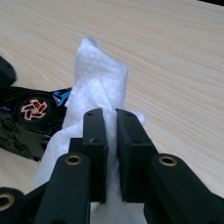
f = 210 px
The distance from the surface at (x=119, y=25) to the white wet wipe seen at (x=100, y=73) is 242 millimetres.
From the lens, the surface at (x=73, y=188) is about 55 millimetres away.
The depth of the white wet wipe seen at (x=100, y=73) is 131 millimetres.
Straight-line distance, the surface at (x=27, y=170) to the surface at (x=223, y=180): 154 millimetres.
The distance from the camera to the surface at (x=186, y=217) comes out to 48 millimetres.
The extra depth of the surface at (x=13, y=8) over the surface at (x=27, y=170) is 221 millimetres.
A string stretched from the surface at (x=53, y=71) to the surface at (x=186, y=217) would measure 241 millimetres.
